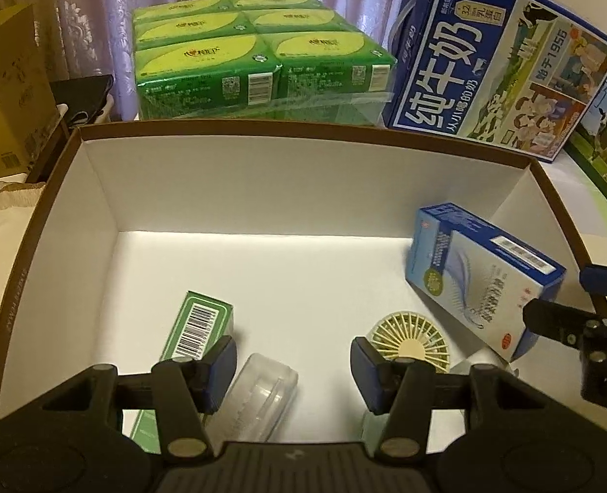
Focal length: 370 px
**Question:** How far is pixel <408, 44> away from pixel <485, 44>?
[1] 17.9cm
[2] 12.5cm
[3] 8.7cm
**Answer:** 3

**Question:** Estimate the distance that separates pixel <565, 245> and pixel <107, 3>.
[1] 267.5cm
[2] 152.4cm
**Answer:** 2

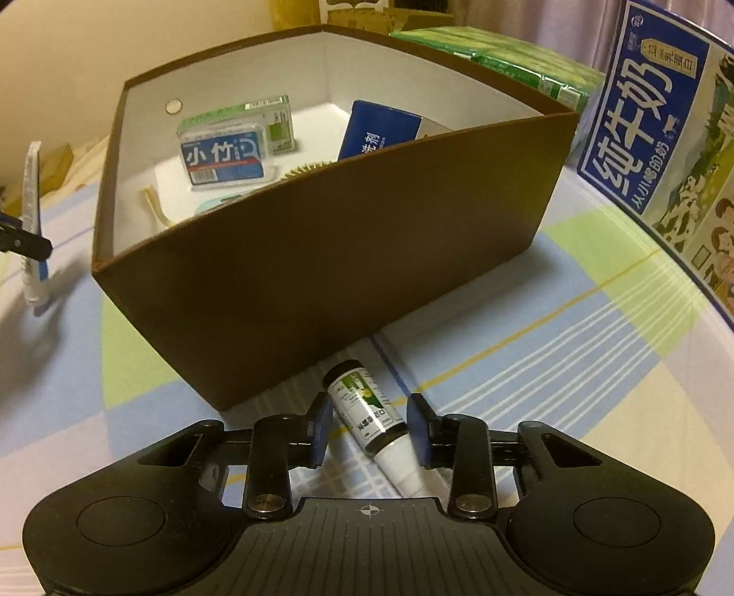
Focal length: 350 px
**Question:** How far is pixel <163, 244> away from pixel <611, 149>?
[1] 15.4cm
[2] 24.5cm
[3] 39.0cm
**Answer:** 3

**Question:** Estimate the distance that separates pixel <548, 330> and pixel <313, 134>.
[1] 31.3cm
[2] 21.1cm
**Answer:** 1

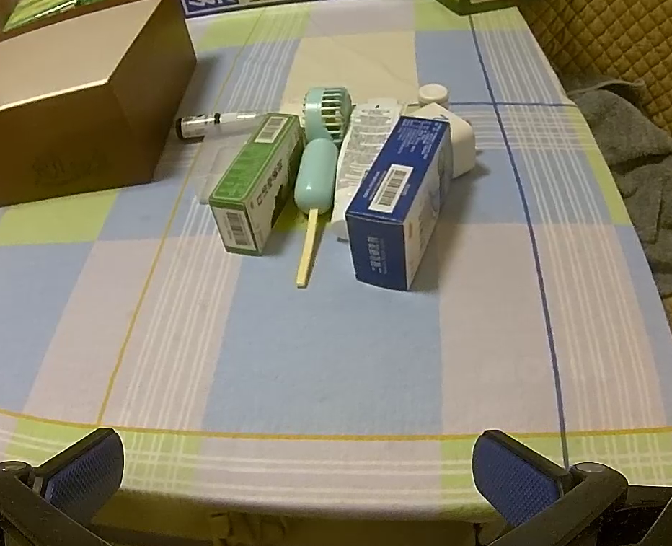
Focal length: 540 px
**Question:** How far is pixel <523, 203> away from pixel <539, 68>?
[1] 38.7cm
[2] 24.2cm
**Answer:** 2

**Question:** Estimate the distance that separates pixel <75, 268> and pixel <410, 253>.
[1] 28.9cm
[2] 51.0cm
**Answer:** 1

